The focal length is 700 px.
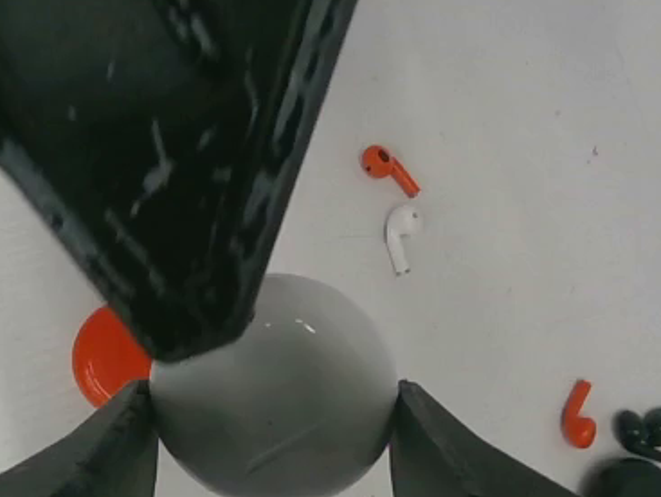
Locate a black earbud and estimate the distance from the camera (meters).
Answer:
[656,425], 0.342 meters

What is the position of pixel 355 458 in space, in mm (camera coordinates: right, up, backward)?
(5, -40, -132)

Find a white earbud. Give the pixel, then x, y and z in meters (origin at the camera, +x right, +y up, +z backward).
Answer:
[398, 233], at (0.031, 0.007, -0.330)

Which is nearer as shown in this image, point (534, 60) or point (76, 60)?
point (76, 60)

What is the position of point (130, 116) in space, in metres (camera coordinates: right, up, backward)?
(-0.020, 0.013, -0.070)

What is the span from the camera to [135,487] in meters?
0.12

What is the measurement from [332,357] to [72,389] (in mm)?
186

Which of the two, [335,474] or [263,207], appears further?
[335,474]

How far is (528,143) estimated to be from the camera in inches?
14.30

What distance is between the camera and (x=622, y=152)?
14.92 inches

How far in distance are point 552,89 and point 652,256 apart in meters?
0.10

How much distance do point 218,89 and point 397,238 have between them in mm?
263

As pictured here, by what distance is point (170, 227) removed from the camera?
76 mm

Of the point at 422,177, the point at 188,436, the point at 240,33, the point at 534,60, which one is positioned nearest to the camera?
the point at 240,33

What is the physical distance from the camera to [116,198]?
74mm

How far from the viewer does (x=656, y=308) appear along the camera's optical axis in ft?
1.20

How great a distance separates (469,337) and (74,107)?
0.926ft

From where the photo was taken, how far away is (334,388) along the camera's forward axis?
0.416 ft

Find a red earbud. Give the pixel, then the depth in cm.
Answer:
[386,164], 33.0 cm

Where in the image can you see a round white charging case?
[278, 398]

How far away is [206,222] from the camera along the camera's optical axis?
0.08 m
